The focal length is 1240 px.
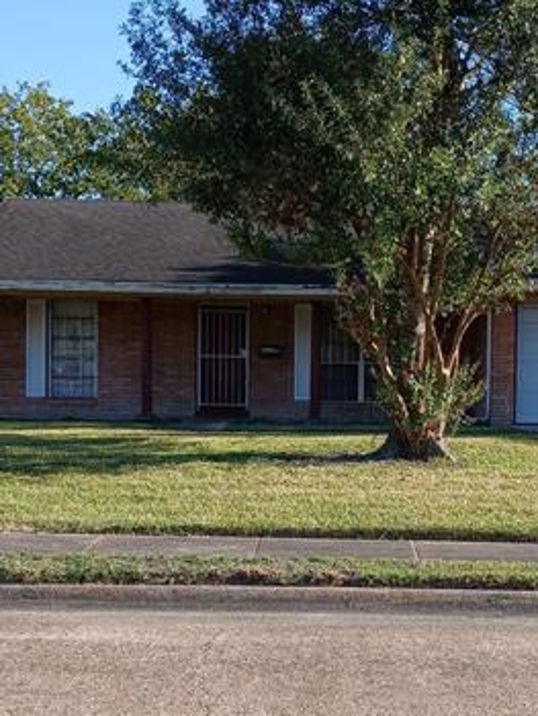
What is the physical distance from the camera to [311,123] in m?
12.4

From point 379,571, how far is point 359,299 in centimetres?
569

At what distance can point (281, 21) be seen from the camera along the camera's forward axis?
532 inches

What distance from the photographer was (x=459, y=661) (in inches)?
281

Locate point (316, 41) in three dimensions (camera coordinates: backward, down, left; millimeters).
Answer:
(-12876, -3205, -492)

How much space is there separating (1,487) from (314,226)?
14.2 ft

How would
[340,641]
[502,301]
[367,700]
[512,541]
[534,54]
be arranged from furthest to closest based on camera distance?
[502,301] → [534,54] → [512,541] → [340,641] → [367,700]

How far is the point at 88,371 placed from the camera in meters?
24.6

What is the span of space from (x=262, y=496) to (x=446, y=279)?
150 inches

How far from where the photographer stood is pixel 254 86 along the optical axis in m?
13.0

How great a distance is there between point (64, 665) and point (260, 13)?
8.76 metres

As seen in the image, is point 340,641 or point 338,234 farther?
point 338,234

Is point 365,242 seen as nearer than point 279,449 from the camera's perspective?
Yes

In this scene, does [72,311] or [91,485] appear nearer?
[91,485]

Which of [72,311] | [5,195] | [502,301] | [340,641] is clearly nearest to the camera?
[340,641]

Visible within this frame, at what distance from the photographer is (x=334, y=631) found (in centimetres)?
804

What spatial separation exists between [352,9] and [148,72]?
7.88 ft

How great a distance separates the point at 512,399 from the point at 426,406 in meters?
8.80

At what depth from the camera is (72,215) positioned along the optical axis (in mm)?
27227

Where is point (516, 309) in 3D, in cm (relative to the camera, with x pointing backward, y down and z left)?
(-2267, -88, -456)

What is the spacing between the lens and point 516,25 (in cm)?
1246

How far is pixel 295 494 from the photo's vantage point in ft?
39.6

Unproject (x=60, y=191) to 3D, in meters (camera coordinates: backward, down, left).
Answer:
(-44.30, -5.75, 7.21)
